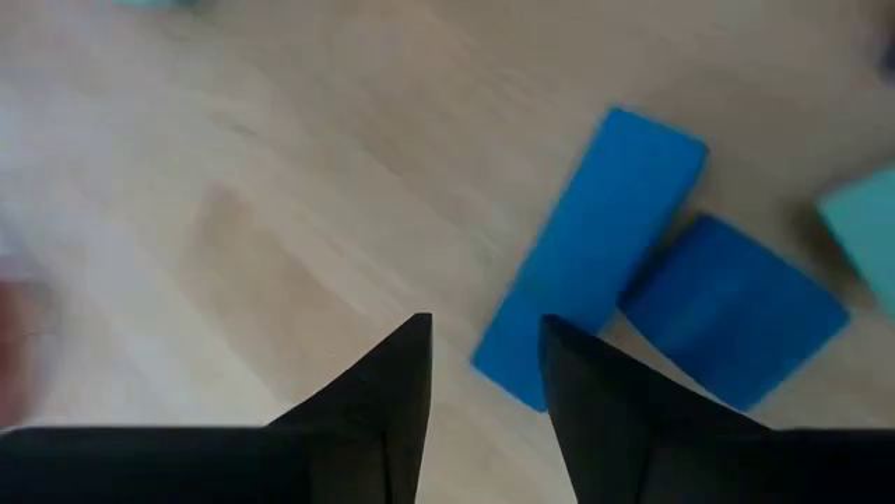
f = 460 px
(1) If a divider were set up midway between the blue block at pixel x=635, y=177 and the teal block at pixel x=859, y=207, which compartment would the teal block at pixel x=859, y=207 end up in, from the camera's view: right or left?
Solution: right
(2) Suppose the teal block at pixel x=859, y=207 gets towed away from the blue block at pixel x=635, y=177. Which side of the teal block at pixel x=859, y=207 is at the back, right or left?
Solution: left
